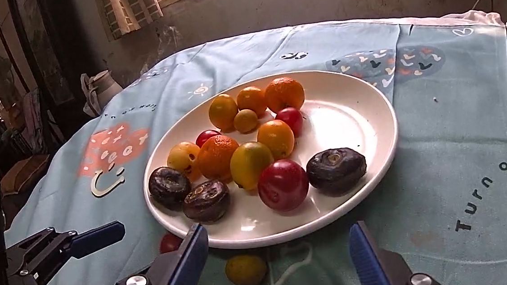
Does the white plate located at (345, 112) come after or before the image centre in a left-to-right scan?

After.

Would the bright orange located at (285, 91) need a longer hook than the red fruit located at (283, 187) to pull it in to the camera?

Yes.

Suppose someone insists the bright orange located at (285, 91) is not farther from the camera than the small yellow fruit located at (245, 270). Are they wrong or right?

Wrong.

Splitting the image down the middle and listing items per half, on which half's list, right or left, does the white plate located at (345, 112) not appear?

Left.

